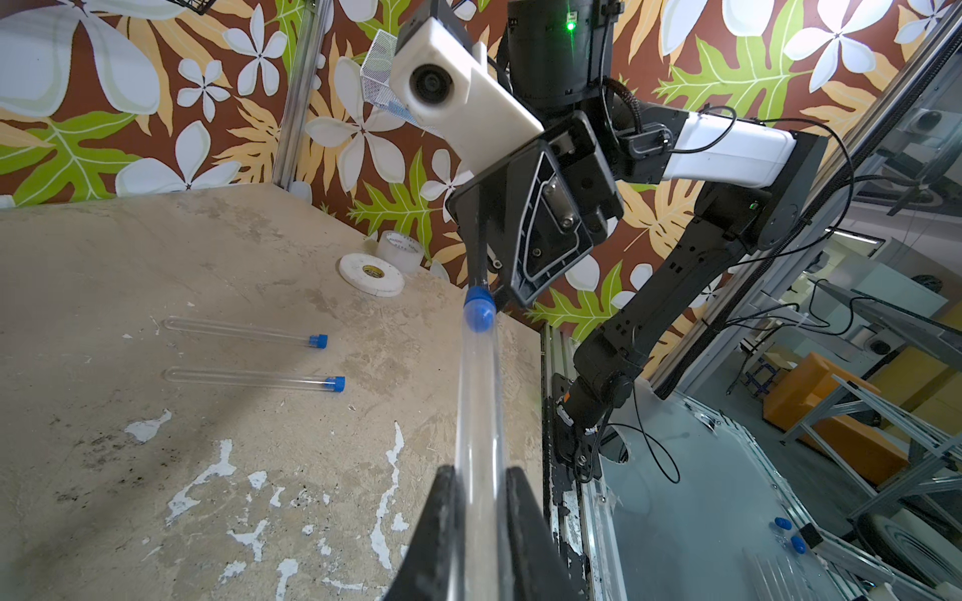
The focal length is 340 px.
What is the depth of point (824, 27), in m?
0.561
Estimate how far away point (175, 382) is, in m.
0.318
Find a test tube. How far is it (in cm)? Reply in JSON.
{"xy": [202, 326], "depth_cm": 38.0}
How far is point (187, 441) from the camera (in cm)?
28.5
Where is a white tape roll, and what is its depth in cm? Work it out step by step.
Position in the image: (369, 272)
Edges: (339, 262), (403, 286)
Size in the image = sqrt((403 - 339)^2 + (286 - 262)^2) = 68 px
Real size ≈ 12.0 cm
Depth = focal length * real size / size in the image = 340 * 12.0 / 68 = 60.0 cm
